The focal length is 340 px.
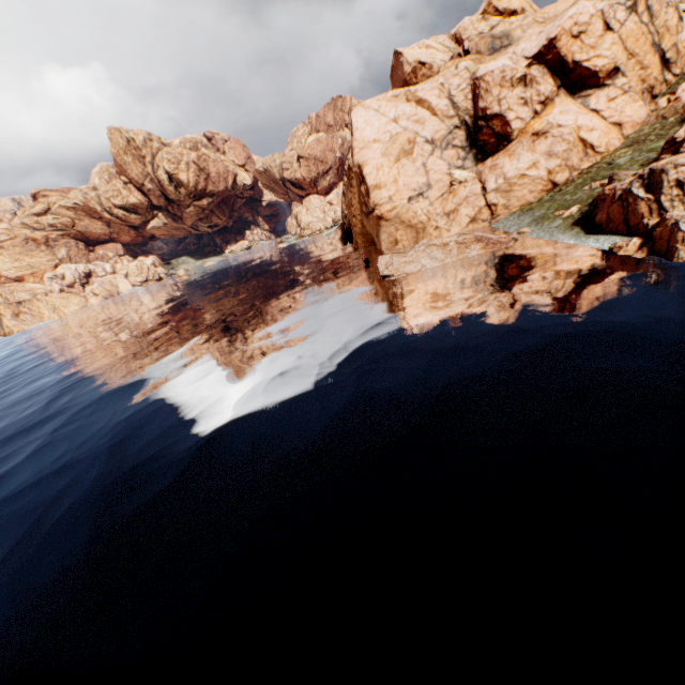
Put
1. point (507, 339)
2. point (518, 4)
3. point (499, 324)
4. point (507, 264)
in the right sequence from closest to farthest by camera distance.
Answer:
point (507, 339)
point (499, 324)
point (507, 264)
point (518, 4)

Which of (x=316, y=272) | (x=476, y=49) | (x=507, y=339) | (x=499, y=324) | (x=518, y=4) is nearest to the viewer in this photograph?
(x=507, y=339)

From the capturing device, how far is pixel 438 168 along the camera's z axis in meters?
49.4

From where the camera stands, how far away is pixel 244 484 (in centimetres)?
1265

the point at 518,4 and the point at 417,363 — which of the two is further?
the point at 518,4

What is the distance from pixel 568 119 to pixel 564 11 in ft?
65.3

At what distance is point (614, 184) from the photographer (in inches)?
981

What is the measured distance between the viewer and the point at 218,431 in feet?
54.1

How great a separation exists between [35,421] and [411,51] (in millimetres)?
73736

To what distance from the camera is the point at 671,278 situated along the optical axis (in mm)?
17219

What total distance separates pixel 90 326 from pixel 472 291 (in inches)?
2718

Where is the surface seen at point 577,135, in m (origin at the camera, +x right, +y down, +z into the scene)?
(27.33, -24.09, 39.84)

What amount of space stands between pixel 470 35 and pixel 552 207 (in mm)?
48150

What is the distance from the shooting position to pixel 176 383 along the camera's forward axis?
949 inches

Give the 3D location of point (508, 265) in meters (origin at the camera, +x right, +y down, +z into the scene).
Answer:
(12.75, -5.86, 26.23)

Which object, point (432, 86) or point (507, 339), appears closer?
point (507, 339)

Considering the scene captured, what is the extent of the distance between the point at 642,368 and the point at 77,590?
19.9 m

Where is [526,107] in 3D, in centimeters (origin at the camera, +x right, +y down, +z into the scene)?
(2353, -3012, 4391)

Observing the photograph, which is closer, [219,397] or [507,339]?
[507,339]

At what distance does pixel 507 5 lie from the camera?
6019 cm

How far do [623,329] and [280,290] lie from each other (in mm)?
35060

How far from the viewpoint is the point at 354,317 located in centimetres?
2580

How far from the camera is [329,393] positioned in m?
16.8
